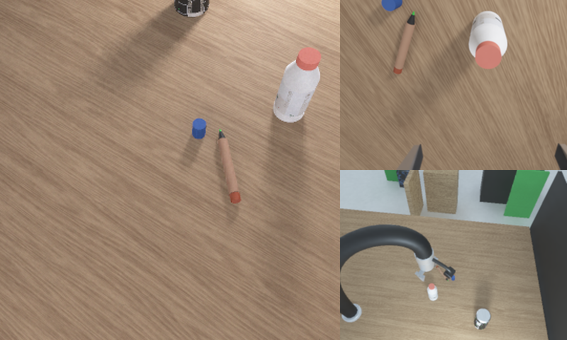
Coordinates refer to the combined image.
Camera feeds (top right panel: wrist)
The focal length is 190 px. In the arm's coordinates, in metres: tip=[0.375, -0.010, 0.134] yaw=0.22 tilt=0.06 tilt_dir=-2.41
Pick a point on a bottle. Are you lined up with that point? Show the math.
Bottle: pixel (487, 39)
Spot straight below the gripper: (487, 62)
Gap right in the picture ≈ -0.001 m
Gap up in the picture ≈ 0.021 m
Picture right, in the arm's axes = (cos(yaw), sin(yaw)) = (cos(0.22), sin(0.22)) = (0.976, 0.218)
Picture up, in the arm's axes = (-sin(yaw), cos(yaw)) = (-0.218, 0.976)
Move = gap right × picture right + gap up × picture up = -0.001 × (0.976, 0.218) + 0.021 × (-0.218, 0.976) = (-0.006, 0.020) m
New position = tip + move = (0.375, -0.010) + (-0.006, 0.020) = (0.369, 0.010) m
Distance to move = √((-0.006)² + 0.020²) = 0.021 m
Lined up (within 0.02 m)? 0.021 ≥ 0.02, so no
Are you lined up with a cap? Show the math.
Cap: pixel (391, 2)
Spot straight below the gripper: (487, 62)
Gap right in the picture ≈ -0.141 m
Gap up in the picture ≈ 0.046 m
Picture right, in the arm's axes = (cos(yaw), sin(yaw)) = (cos(0.22), sin(0.22)) = (0.976, 0.218)
Picture up, in the arm's axes = (-sin(yaw), cos(yaw)) = (-0.218, 0.976)
Move = gap right × picture right + gap up × picture up = -0.141 × (0.976, 0.218) + 0.046 × (-0.218, 0.976) = (-0.148, 0.014) m
New position = tip + move = (0.375, -0.010) + (-0.148, 0.014) = (0.227, 0.004) m
Distance to move = √((-0.148)² + 0.014²) = 0.149 m
Lined up (within 0.02 m)? 0.149 ≥ 0.02, so no
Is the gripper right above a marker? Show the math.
Marker: pixel (405, 44)
Spot straight below the gripper: (487, 62)
Gap right in the picture ≈ -0.139 m
Gap up in the picture ≈ -0.025 m (as if seen from straight overhead; perspective puts the point's pixel above the landing spot)
Picture right, in the arm's axes = (cos(yaw), sin(yaw)) = (cos(0.22), sin(0.22)) = (0.976, 0.218)
Picture up, in the arm's axes = (-sin(yaw), cos(yaw)) = (-0.218, 0.976)
Move = gap right × picture right + gap up × picture up = -0.139 × (0.976, 0.218) + (-0.025) × (-0.218, 0.976) = (-0.130, -0.055) m
New position = tip + move = (0.375, -0.010) + (-0.130, -0.055) = (0.245, -0.065) m
Distance to move = √((-0.130)² + (-0.055)²) = 0.141 m
Lined up (within 0.02 m)? 0.141 ≥ 0.02, so no
